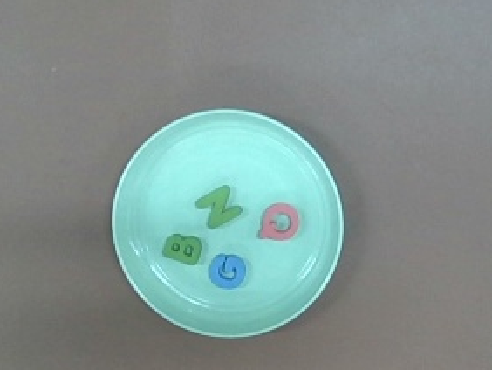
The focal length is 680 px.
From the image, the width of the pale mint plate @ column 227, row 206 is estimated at 19.8 centimeters.
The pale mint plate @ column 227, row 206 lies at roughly 59.9 centimeters from the camera.
